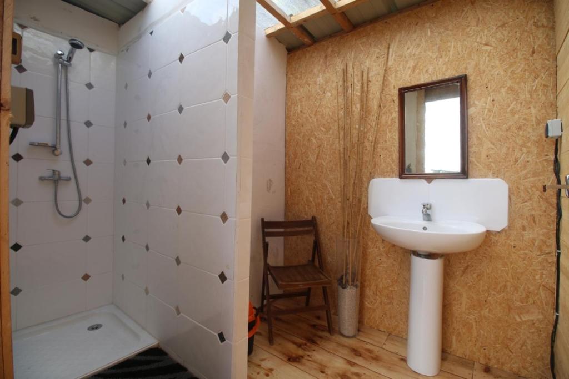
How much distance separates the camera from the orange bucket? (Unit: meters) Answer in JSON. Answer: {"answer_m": 1.80}
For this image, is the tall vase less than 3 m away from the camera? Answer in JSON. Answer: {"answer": true}
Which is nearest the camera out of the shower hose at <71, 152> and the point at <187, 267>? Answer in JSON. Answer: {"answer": "point at <187, 267>"}
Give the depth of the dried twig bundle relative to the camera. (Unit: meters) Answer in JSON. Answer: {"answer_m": 2.25}
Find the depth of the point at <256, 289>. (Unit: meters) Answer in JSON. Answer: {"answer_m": 2.39}
